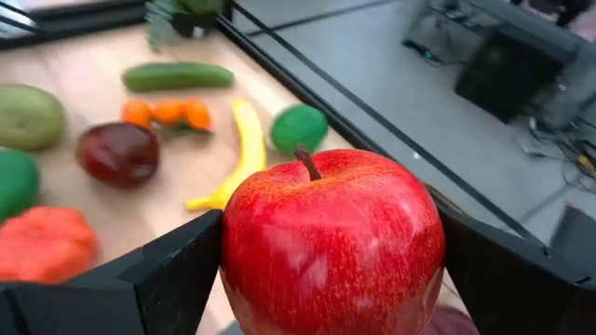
[INFO] fingertip-to-cucumber at (152, 75) distance: 43.5 cm
[INFO] claw tip to the dark red apple at (118, 145) distance: 28.9 cm
